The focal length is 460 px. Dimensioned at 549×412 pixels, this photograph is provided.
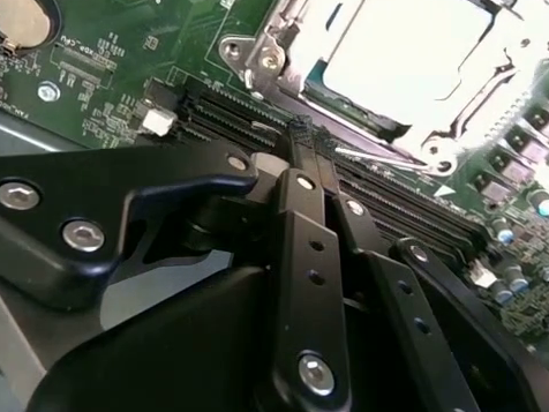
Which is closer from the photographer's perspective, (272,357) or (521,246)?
(272,357)

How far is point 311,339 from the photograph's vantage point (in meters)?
0.07

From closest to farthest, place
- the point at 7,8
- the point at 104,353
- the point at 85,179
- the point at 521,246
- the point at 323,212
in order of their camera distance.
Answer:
the point at 104,353, the point at 85,179, the point at 323,212, the point at 7,8, the point at 521,246

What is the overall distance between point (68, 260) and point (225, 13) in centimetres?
10.8

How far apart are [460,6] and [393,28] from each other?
21 mm

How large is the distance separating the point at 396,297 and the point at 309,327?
2.5 cm

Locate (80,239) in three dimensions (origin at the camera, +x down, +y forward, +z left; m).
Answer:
(0.005, 0.071, 0.030)

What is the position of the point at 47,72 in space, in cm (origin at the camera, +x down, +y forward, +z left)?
(-4.8, 15.9, 8.1)

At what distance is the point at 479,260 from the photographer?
19.7 cm

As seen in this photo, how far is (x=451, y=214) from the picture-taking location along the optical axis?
0.637 feet

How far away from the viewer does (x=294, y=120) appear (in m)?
0.16

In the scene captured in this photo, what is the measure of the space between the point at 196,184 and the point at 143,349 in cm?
4.3

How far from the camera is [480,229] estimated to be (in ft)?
0.64

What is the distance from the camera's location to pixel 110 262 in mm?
71

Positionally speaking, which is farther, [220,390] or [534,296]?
[534,296]

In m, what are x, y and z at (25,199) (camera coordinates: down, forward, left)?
(-0.001, 0.072, 0.040)

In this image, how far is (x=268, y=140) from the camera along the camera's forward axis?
17.3 cm

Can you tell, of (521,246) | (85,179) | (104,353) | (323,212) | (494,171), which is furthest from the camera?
(521,246)

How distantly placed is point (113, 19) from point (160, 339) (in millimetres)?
122

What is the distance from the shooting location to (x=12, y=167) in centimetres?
7.6

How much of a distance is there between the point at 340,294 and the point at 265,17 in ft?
0.33

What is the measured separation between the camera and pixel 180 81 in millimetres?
161

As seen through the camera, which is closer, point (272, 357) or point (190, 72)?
point (272, 357)
